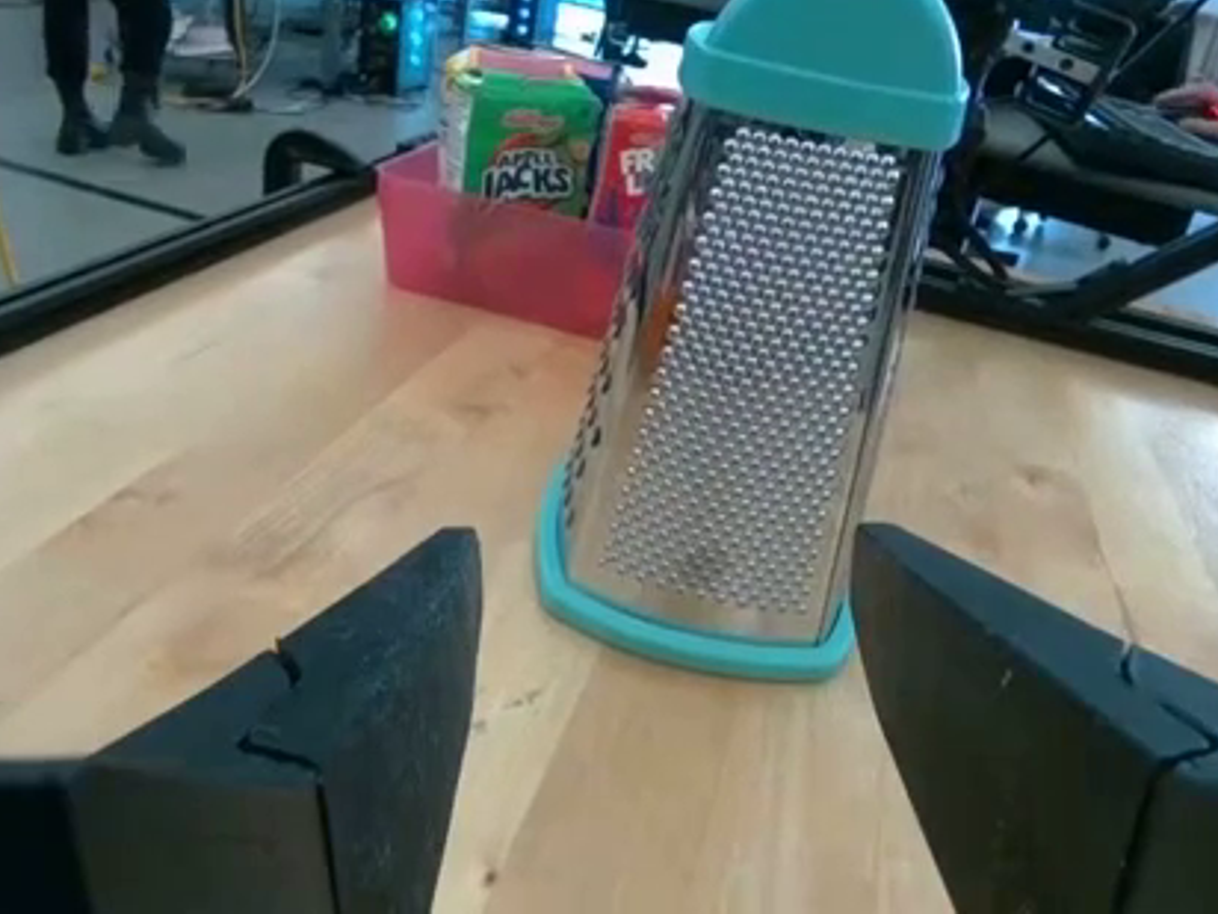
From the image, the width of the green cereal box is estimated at 8.6 centimeters.
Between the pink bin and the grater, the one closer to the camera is the grater.
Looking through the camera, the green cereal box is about 53.4 centimeters away.
